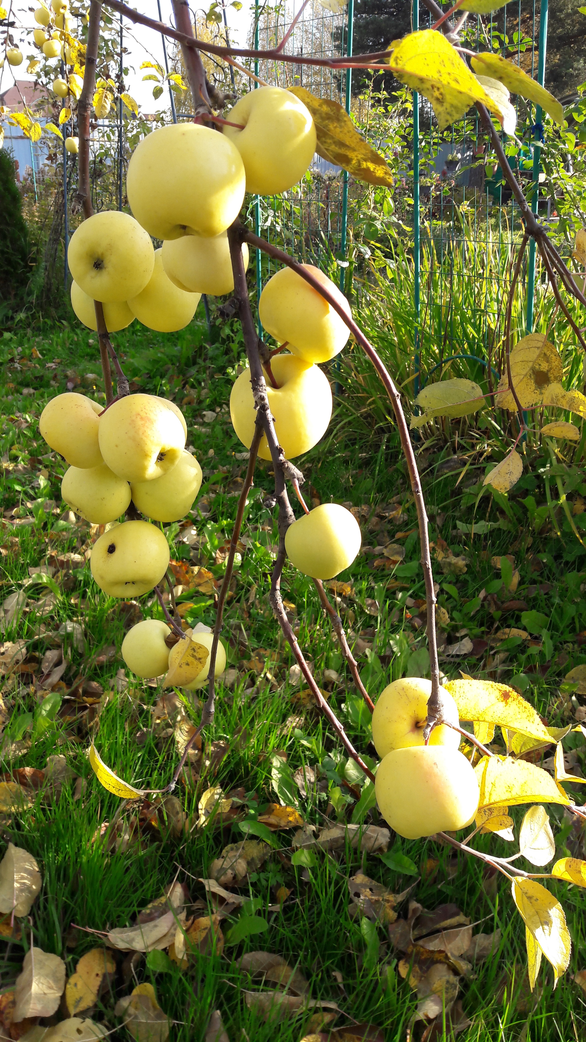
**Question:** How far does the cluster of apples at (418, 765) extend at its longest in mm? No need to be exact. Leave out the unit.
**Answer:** 92

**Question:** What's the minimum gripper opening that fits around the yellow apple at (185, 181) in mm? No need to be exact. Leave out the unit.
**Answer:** 64

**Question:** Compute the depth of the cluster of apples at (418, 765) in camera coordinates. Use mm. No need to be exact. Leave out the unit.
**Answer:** 516

